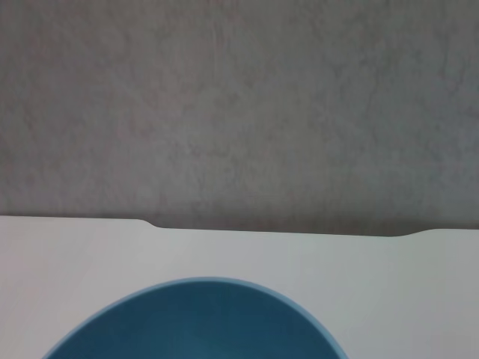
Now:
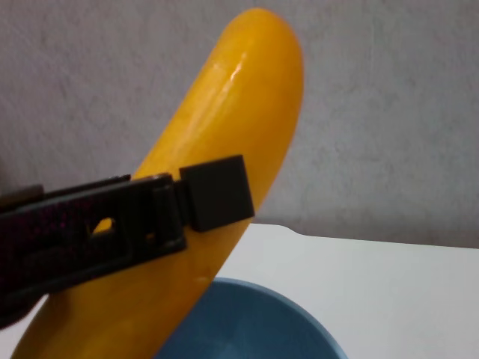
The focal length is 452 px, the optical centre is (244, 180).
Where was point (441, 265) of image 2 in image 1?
[274, 249]
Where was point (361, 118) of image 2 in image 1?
[209, 116]
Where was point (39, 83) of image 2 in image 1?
out of view
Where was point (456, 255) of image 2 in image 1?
[288, 239]
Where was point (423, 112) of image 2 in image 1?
[260, 112]
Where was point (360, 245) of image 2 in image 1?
[209, 234]
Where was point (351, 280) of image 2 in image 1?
[194, 265]
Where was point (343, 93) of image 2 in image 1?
[192, 92]
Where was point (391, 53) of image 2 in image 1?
[230, 56]
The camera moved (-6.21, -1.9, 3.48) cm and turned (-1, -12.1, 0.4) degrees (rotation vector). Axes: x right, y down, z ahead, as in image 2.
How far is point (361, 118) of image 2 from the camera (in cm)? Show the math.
In image 1: (209, 116)
Lens distortion: small
With the camera's turn undone = (209, 116) rotated by (1, 12.1, -0.4) degrees = (304, 107)
Parallax in x = 304 - 361 = -57 px
Pixels from centre = 304 - 244 = 60 px
Depth = (focal length · move right - pixels from centre · move ahead) / parallax = (452 · (-6.21) - 60 · 3.48) / (-57) = (-2806.92 - 208.8) / (-57) = -3015.72 / (-57) = 52.9 cm
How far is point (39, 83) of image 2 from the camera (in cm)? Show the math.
In image 1: out of view, so can't triangulate
Depth by eye ≈ 80.3 cm
